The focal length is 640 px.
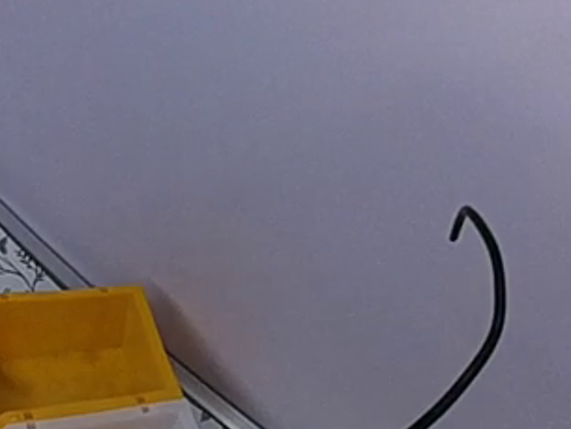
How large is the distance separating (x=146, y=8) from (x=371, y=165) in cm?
21.6

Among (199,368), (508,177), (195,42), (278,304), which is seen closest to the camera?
(508,177)

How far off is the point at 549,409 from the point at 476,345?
2.86 inches

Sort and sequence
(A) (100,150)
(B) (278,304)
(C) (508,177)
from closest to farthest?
(C) (508,177) < (B) (278,304) < (A) (100,150)

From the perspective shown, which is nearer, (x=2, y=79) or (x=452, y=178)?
(x=452, y=178)

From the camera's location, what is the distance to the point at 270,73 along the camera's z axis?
0.435 metres

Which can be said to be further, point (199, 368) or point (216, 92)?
point (199, 368)

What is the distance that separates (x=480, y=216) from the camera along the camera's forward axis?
384 mm

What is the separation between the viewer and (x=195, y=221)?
528 mm

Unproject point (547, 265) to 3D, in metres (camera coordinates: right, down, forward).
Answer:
(0.164, 0.032, 0.378)

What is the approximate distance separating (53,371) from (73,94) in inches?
9.83

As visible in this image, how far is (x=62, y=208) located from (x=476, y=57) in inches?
17.44

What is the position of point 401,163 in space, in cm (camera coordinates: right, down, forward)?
(7.5, -3.3, 40.7)

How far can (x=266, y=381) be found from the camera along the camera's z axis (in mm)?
556

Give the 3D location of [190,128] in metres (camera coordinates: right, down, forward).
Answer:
(-0.075, -0.067, 0.493)

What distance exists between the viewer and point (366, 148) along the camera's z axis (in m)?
0.417

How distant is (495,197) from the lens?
381mm

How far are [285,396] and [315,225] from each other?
0.178 m

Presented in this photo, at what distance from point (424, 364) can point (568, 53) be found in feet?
0.813

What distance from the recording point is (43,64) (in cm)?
56.3

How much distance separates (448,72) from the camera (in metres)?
0.367

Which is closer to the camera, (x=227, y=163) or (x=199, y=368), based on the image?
(x=227, y=163)

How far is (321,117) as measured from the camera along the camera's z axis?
426 mm
